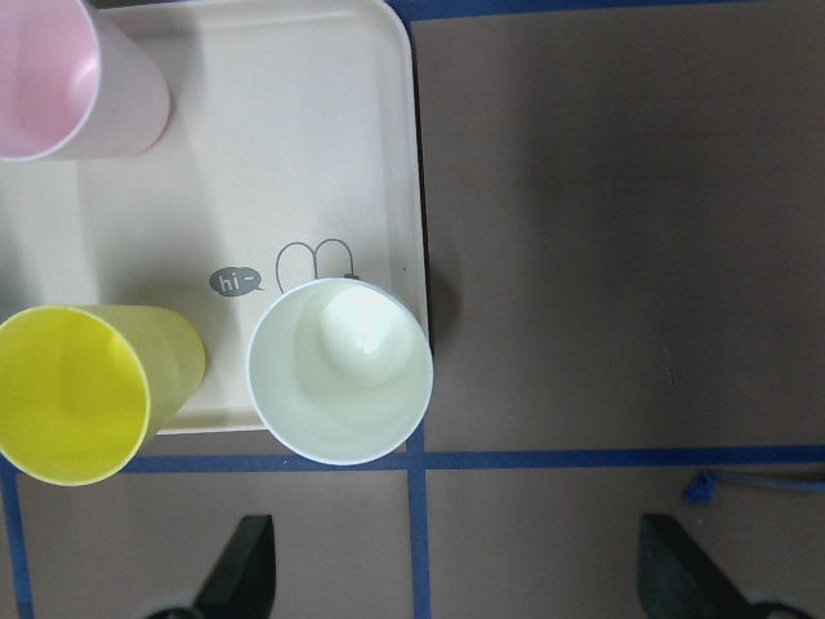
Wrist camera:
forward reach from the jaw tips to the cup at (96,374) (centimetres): 15.0
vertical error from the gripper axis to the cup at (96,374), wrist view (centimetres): up 0.8
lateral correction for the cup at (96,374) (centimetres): left 17.9
